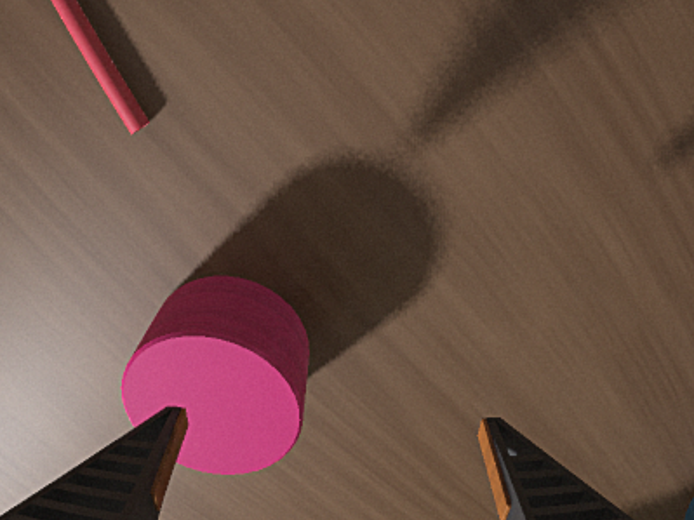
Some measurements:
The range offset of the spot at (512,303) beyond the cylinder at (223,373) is 3.1 cm.
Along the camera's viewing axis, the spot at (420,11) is 12.8 cm out.
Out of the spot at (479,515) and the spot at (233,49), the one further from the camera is the spot at (479,515).
